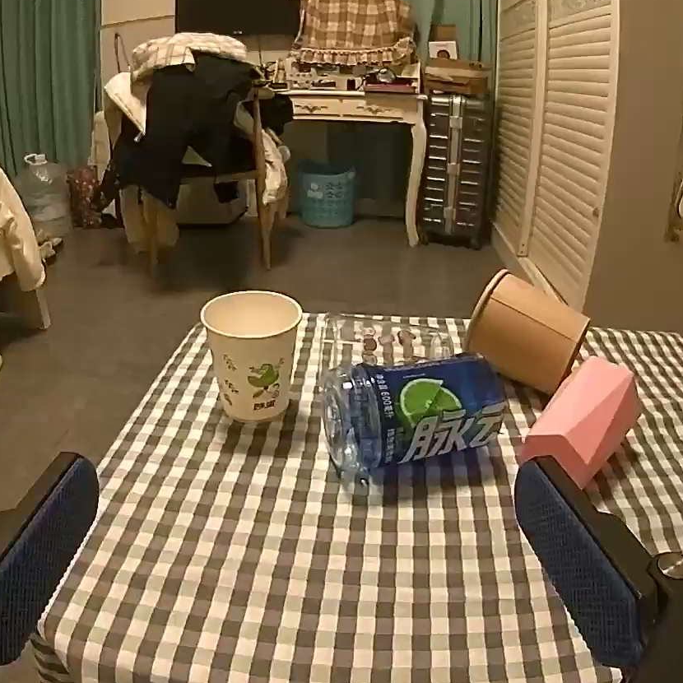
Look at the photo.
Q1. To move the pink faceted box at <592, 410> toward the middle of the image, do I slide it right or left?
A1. left

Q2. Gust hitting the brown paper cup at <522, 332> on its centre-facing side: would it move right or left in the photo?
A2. right

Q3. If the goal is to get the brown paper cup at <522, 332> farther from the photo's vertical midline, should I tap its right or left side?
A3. left

